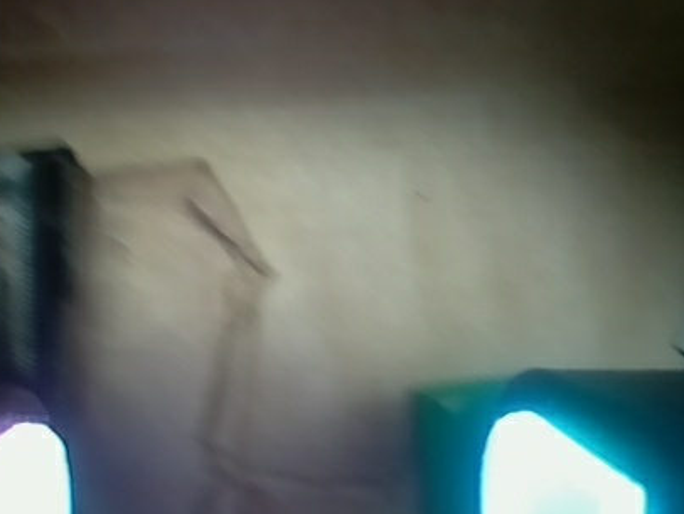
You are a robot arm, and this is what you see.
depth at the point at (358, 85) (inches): 4.2
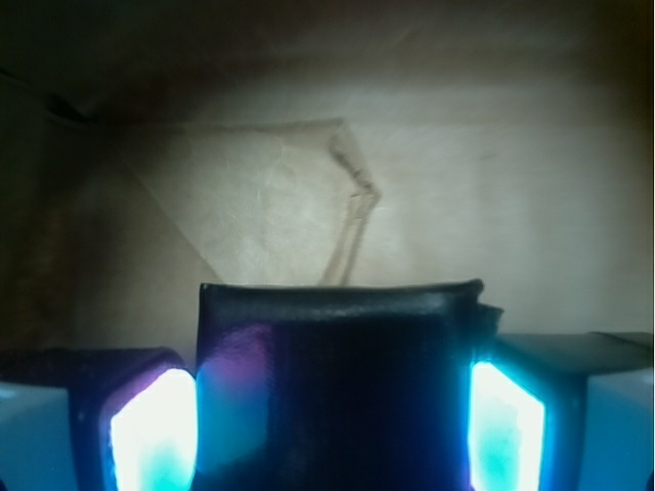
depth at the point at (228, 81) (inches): 4.2
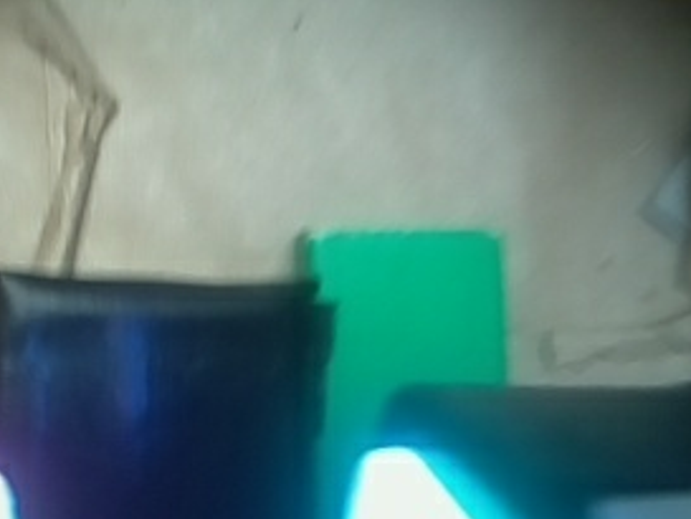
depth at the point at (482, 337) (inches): 5.1
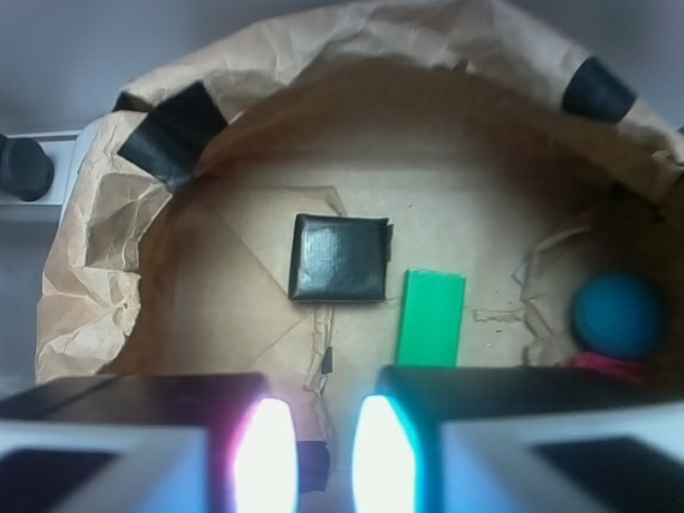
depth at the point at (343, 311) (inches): 8.4
